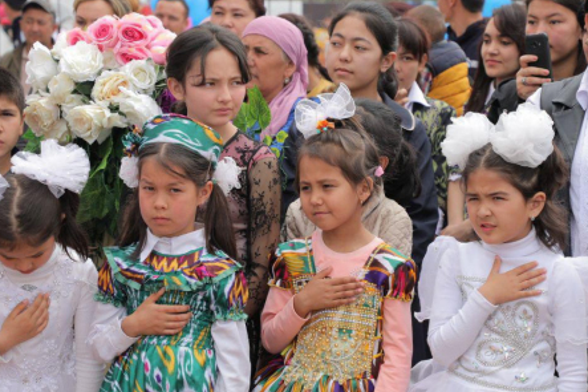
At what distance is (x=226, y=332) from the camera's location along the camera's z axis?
119 inches

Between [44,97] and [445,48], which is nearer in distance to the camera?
[44,97]

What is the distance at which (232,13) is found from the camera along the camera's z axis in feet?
18.1

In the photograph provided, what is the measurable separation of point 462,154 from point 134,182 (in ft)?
3.86

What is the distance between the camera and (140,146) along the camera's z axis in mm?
3178

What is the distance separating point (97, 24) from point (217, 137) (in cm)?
88

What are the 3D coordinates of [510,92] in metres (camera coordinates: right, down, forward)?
(1.04, -0.50, 4.18)

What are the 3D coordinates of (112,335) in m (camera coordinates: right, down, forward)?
(-0.62, 0.48, 3.05)

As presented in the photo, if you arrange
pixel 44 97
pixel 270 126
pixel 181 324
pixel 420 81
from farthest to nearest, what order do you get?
1. pixel 420 81
2. pixel 270 126
3. pixel 44 97
4. pixel 181 324

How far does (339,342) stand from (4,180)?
1.33 m

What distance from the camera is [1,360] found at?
10.4 feet

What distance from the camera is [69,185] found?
10.5ft

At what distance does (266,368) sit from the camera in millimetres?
3297

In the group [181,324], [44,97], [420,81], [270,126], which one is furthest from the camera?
[420,81]

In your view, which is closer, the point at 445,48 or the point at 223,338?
the point at 223,338

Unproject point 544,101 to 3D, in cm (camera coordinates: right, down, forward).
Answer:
(100, -38, 347)

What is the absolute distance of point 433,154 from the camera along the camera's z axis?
4.52 m

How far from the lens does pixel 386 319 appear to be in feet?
10.3

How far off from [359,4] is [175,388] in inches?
86.3

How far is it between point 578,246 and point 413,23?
2144 mm

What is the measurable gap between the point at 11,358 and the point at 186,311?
0.70 meters

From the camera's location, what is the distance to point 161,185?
121 inches

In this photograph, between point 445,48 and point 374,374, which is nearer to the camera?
point 374,374
